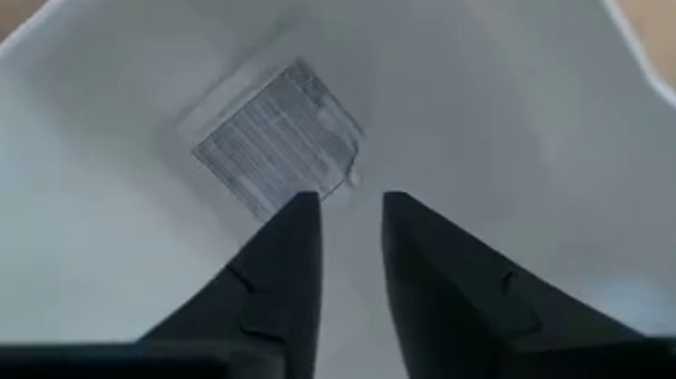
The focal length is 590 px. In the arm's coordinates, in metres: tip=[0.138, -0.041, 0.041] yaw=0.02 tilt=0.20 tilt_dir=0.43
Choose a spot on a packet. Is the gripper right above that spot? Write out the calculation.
Packet: at (278, 135)
Where the gripper would land: (305, 129)
Offset right in the image ≈ -0.008 m
Offset up in the image ≈ -0.001 m
Image right, in the arm's axes = (cos(yaw), sin(yaw)) = (cos(0.02), sin(0.02)) = (1.000, 0.020)
Image up, in the arm's axes = (-sin(yaw), cos(yaw)) = (-0.020, 1.000)
Move = offset right × image right + offset up × image up = -0.008 × (1.000, 0.020) + (-0.001) × (-0.020, 1.000) = (-0.008, -0.001) m
Goal = tip + move = (0.138, -0.041) + (-0.008, -0.001) = (0.130, -0.042) m
Length of the move = √((-0.008)² + (-0.001)²) = 0.008 m
Lined up (within 0.02 m)? 0.008 < 0.02, so yes
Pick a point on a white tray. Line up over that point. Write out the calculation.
White tray: at (473, 149)
Where the gripper would land: (305, 129)
Offset right in the image ≈ 0.051 m
Offset up in the image ≈ -0.010 m
Image right, in the arm's axes = (cos(yaw), sin(yaw)) = (cos(0.02), sin(0.02)) = (1.000, 0.020)
Image up, in the arm's axes = (-sin(yaw), cos(yaw)) = (-0.020, 1.000)
Move = offset right × image right + offset up × image up = 0.051 × (1.000, 0.020) + (-0.010) × (-0.020, 1.000) = (0.051, -0.009) m
Goal = tip + move = (0.138, -0.041) + (0.051, -0.009) = (0.189, -0.050) m
Length of the move = √(0.051² + (-0.009)²) = 0.052 m
Lined up to begin with (within 0.02 m)? 0.052 ≥ 0.02, so no
